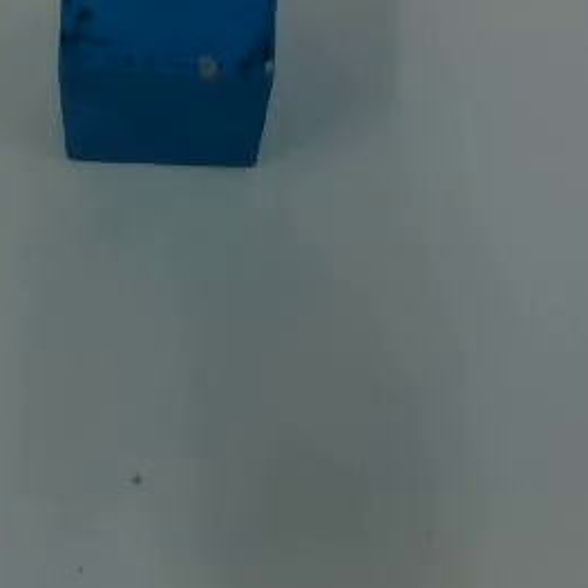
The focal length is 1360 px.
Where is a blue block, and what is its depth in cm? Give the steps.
Position in the image: (171, 39)
Opposite edges: (59, 44), (273, 44)
Size in the image = 273 − 59 = 214 px
Physical size ≈ 4.9 cm
Distance from the camera = focal length × physical size ÷ size in the image = 1360 × 4.9 ÷ 214 = 31.1 cm
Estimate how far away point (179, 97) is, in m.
0.327
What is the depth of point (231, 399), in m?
0.351
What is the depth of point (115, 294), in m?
0.356
